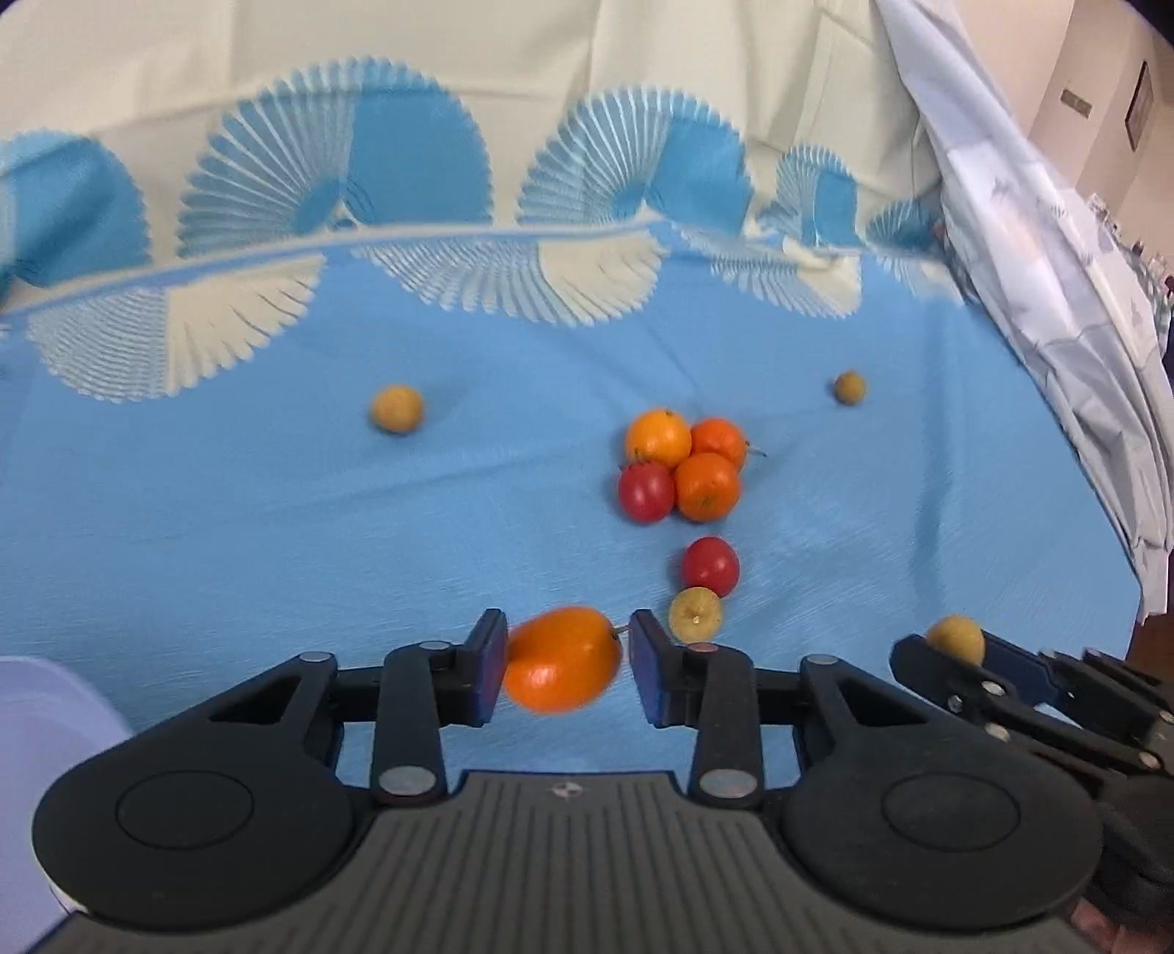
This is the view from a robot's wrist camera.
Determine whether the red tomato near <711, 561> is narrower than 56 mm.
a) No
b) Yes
b
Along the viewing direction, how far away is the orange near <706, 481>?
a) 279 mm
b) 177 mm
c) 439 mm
a
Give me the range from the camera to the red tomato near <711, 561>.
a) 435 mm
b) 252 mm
b
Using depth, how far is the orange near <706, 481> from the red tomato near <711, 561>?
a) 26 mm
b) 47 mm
b
